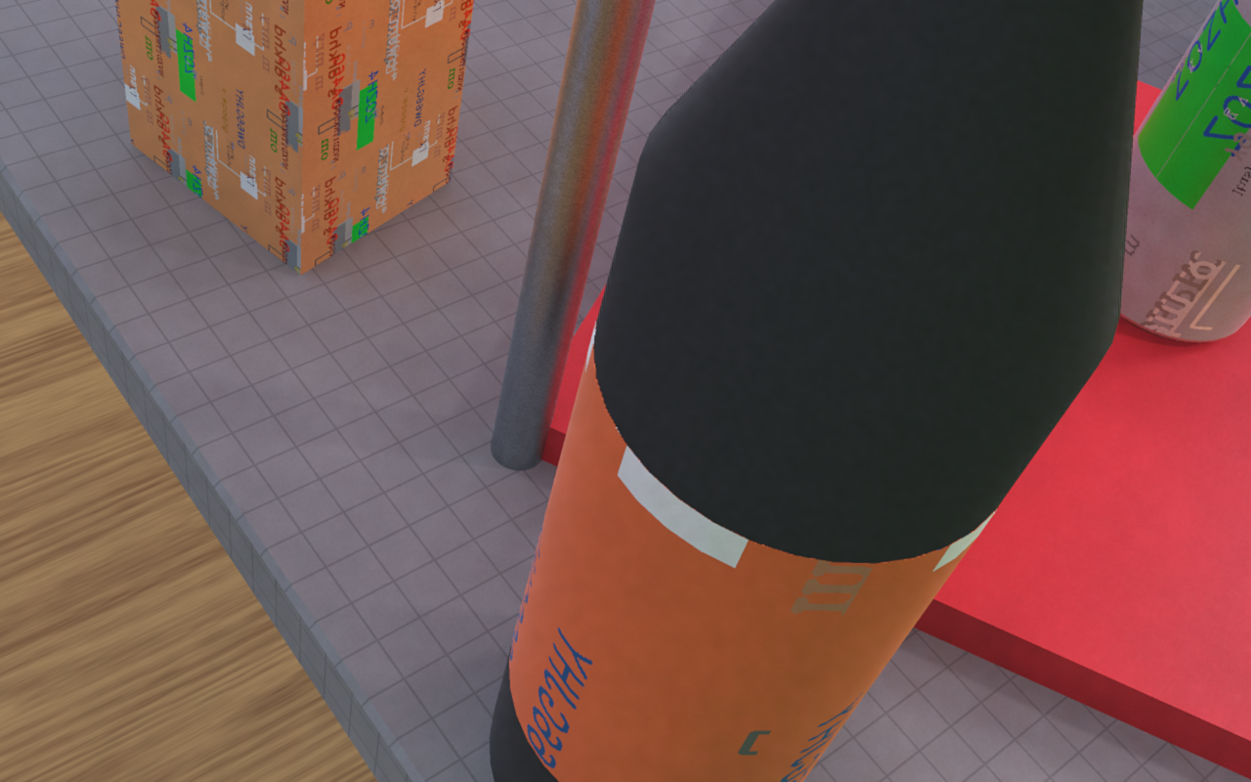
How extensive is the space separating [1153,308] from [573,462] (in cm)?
28.6

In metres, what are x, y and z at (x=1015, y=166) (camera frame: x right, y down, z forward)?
(0.048, -0.027, 0.163)

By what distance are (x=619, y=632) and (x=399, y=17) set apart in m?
0.217

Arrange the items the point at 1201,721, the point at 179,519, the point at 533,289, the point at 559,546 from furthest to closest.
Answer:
the point at 179,519 → the point at 1201,721 → the point at 533,289 → the point at 559,546

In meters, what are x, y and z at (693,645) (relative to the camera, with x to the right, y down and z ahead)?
(0.012, 0.044, 0.229)

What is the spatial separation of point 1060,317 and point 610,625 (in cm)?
10.2

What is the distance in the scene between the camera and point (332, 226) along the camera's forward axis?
41.9 centimetres

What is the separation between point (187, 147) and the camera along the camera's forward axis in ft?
1.386

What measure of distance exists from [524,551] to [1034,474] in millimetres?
159

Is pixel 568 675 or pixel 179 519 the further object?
pixel 179 519

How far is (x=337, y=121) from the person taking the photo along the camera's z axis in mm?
388

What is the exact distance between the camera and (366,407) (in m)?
0.394

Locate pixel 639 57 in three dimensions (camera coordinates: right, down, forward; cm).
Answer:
(0.3, -7.1, 28.4)

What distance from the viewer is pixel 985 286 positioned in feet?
0.557

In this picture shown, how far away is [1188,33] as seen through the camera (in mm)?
629

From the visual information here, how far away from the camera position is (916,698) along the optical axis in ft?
1.205

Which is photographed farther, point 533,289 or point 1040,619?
point 1040,619

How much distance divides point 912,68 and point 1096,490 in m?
0.281

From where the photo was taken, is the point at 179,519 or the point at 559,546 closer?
the point at 559,546

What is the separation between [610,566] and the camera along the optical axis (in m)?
0.231

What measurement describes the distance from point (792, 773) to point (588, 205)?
135 millimetres

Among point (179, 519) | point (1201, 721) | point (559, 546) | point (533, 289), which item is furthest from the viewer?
point (179, 519)

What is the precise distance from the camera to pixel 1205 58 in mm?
404
